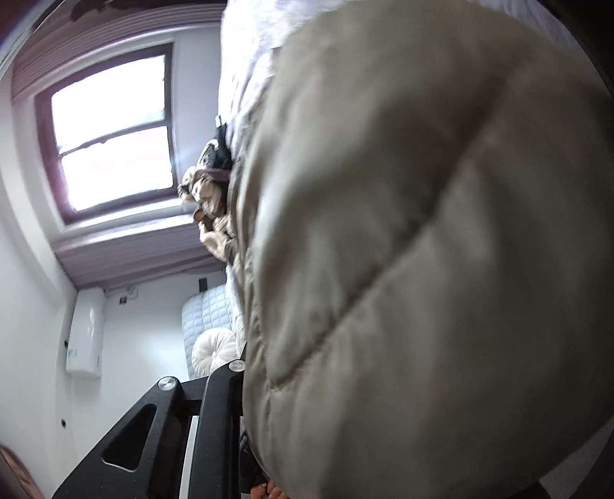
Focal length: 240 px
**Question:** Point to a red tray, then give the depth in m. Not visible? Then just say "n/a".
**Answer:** n/a

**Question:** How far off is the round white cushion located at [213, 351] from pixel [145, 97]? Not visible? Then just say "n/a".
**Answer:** 1.94 meters

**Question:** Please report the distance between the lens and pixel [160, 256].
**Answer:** 1.89 meters

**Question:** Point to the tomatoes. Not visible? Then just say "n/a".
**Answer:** n/a

